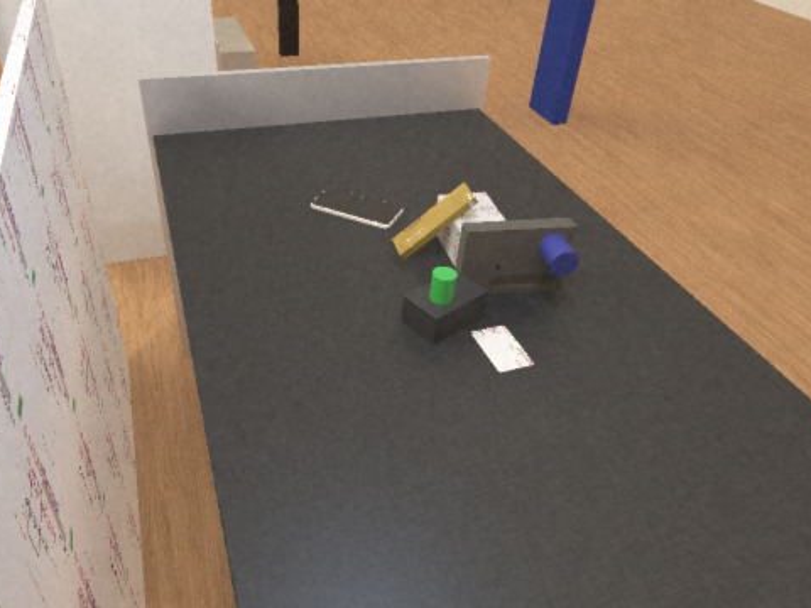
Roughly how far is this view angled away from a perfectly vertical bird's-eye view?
52 degrees.
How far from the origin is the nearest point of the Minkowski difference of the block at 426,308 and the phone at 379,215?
20.8 centimetres.
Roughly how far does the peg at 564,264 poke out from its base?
4.8 centimetres.
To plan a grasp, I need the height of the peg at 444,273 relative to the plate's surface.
4.2 centimetres.
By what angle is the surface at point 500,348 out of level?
0 degrees.
